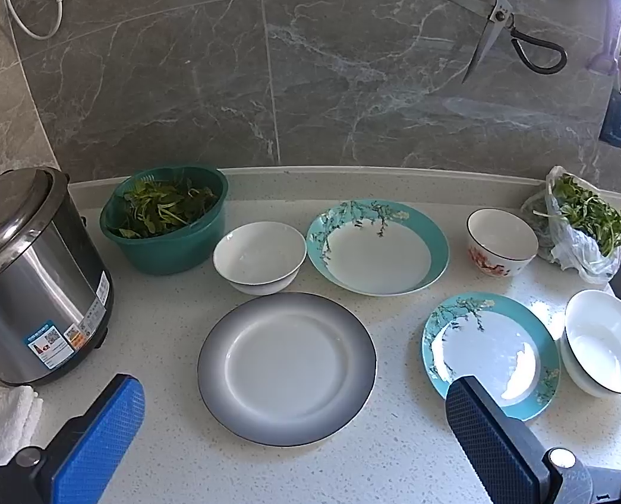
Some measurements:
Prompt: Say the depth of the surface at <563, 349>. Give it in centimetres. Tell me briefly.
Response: I'd say 35.1 cm.

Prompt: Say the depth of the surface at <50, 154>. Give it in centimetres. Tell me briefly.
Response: I'd say 57.5 cm.

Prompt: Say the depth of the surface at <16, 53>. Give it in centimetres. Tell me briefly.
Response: I'd say 42.4 cm.

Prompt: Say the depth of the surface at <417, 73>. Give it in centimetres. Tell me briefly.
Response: I'd say 47.8 cm.

